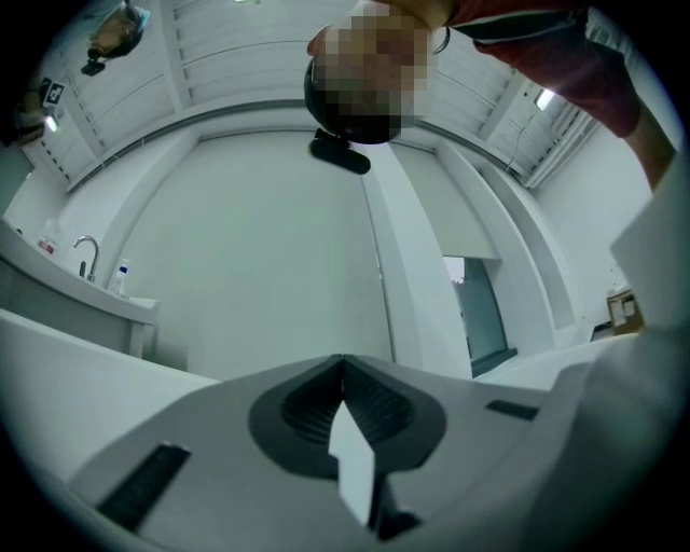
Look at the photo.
**Question:** Guess how far the spot at x=256, y=154 is from the lens. (Unit: inches) Answer in a sentence.
**Answer:** I'd estimate 38.9 in.

**Question:** How far away from the viewer does the spot at x=472, y=344 sit? (Unit: inches) Tell me briefly.
**Answer:** Estimated at 39.2 in.

**Question:** Answer this for the image: the spot at x=458, y=242 closer to the camera than the spot at x=346, y=290? (yes/no)
**Answer:** No

